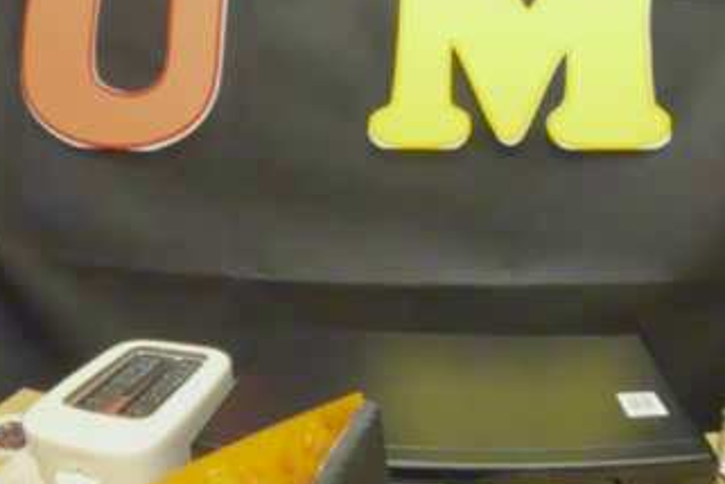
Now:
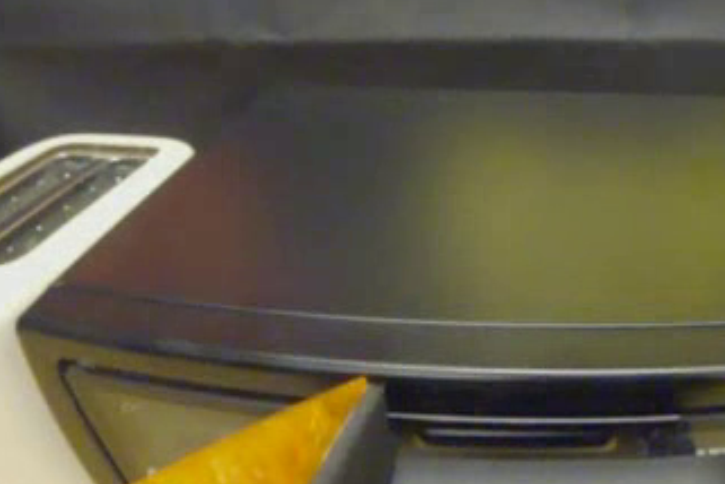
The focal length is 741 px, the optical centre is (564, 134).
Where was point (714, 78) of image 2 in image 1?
[565, 308]
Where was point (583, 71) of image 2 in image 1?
[474, 305]
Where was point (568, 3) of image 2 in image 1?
[463, 259]
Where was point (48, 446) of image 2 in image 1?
out of view
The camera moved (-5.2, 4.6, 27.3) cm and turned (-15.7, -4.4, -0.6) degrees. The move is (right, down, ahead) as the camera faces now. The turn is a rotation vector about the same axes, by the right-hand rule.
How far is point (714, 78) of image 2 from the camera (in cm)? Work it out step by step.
In image 1: (565, 308)
Lens distortion: too large to triangulate
Estimated depth ~ 55.4 cm
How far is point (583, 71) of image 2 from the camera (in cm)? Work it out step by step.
In image 1: (474, 305)
Lens distortion: too large to triangulate
Estimated depth ~ 54.6 cm
